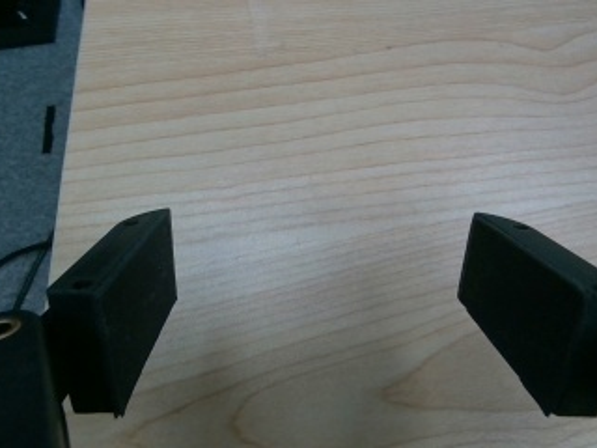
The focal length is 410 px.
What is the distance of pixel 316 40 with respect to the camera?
0.585ft

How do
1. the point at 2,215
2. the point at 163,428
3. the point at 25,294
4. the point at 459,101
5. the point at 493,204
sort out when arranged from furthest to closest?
1. the point at 2,215
2. the point at 25,294
3. the point at 459,101
4. the point at 493,204
5. the point at 163,428

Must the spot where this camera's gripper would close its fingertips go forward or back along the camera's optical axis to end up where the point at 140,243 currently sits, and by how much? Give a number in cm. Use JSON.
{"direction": "back", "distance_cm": 3.4}

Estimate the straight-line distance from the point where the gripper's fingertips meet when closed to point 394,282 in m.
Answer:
0.03

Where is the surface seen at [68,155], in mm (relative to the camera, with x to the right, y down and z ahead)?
(-88, -26, 150)

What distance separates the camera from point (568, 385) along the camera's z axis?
0.07 meters

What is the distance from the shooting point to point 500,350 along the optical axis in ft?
0.29

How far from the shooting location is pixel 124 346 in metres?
0.07

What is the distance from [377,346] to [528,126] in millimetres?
104

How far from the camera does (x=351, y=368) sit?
0.12 meters

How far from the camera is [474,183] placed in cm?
14.5

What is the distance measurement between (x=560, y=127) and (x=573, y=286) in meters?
0.11

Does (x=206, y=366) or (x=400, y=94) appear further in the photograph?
(x=400, y=94)

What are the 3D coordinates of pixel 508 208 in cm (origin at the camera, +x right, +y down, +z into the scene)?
(7.1, -0.5, 14.1)

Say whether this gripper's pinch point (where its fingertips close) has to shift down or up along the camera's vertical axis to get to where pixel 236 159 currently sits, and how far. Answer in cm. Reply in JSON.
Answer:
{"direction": "up", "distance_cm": 3.1}

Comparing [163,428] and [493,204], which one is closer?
[163,428]

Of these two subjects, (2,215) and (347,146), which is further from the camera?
(2,215)

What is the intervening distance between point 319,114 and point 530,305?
0.346 feet

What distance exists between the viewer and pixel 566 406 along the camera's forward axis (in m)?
0.07

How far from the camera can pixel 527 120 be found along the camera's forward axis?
15.8 centimetres

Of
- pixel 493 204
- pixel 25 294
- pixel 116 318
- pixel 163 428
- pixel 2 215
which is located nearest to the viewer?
pixel 116 318

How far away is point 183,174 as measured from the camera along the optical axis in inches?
5.77

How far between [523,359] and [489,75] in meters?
0.13

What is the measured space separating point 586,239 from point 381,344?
0.08m

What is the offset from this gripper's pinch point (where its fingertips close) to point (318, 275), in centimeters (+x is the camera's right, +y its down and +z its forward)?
(0.1, 0.9, 1.6)

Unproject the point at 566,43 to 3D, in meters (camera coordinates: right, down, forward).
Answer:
(0.114, -0.077, 0.177)

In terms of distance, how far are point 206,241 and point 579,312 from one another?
0.10 meters
